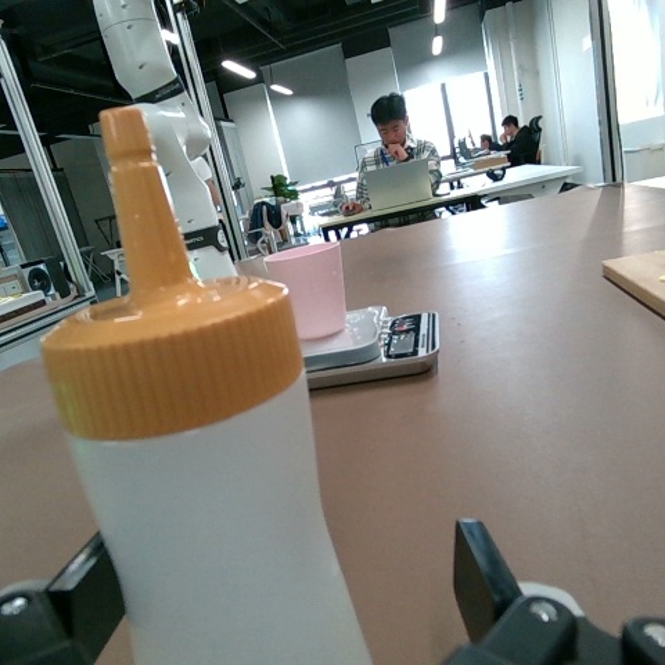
**By the rule that equal-sized things look smaller with distance, which of two equal-sized objects at these positions would seem smallest, the bottle @ (178, 380) or the pink cup?**
The pink cup.

**If the robot collected items in top-down order as shown in the photo, which of the pink cup or the bottle @ (178, 380) would be collected earlier?**
The pink cup.

**Would swinging the camera right bring the bottle @ (178, 380) closer to the middle of the image?**
No.

**Switching sharp focus from the pink cup to the bottle @ (178, 380), should the focus distance move nearer or farther?**
Nearer.

